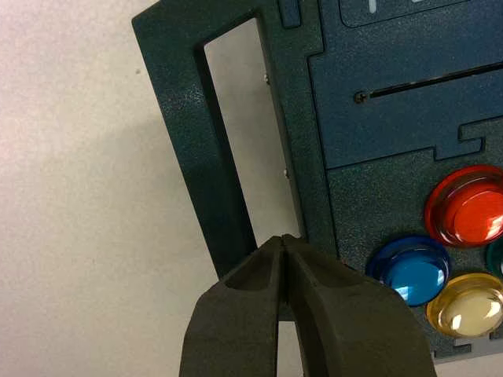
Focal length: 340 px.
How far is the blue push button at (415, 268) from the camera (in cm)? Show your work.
Physical size: about 2.8 cm
Edge pixels: (384, 245), (443, 288)
Apparent size = sqrt((443 - 384)^2 + (288 - 245)^2) = 73 px
Depth = focal length * physical size / apparent size = 340 * 2.8 / 73 = 13.0 cm
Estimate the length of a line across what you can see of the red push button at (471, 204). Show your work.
Physical size: about 2.9 cm
Edge pixels: (471, 166), (471, 247)
Apparent size = 247 - 166 = 81 px
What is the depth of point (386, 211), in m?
0.119
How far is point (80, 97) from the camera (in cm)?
18.2
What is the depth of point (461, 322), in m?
0.135
